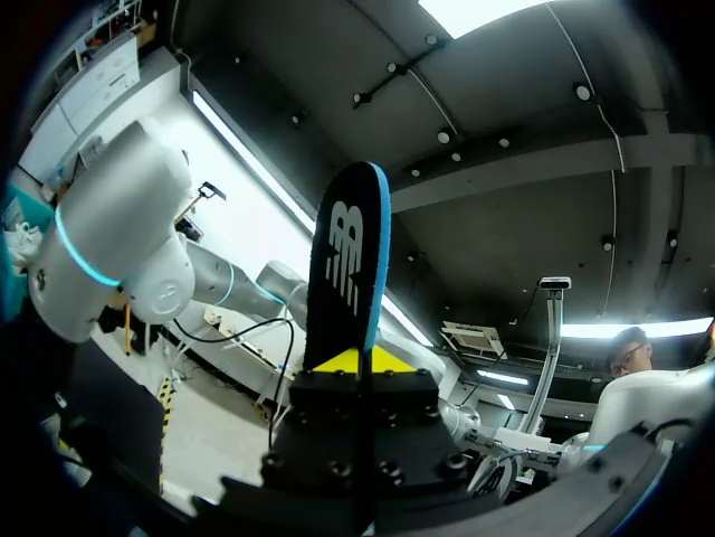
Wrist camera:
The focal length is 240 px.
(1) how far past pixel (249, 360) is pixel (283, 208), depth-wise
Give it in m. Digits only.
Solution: 0.42
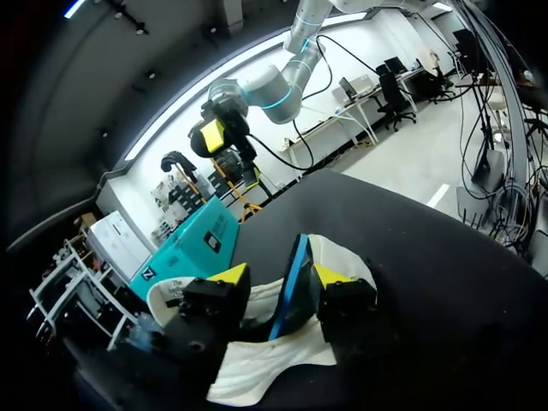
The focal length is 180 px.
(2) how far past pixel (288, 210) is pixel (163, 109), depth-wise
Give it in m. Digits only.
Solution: 1.78
